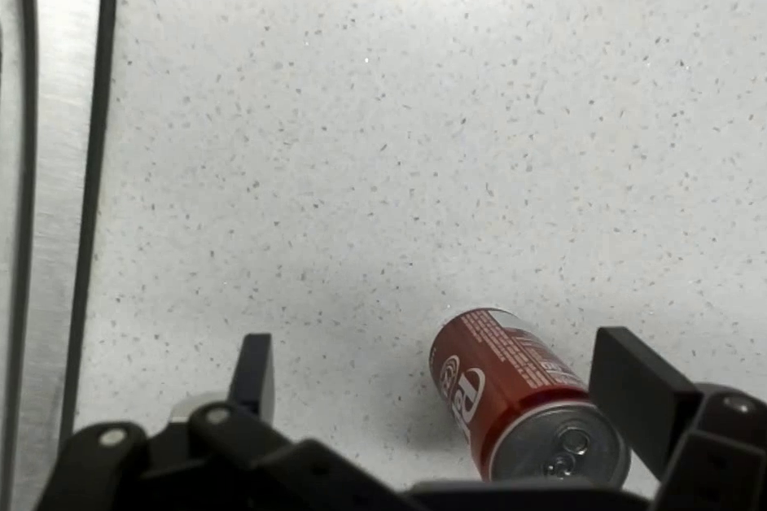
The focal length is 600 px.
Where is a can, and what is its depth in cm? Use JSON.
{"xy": [538, 432], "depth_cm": 21.9}
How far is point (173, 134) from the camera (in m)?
0.285
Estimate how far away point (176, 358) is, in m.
0.314
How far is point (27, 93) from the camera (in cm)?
25.4
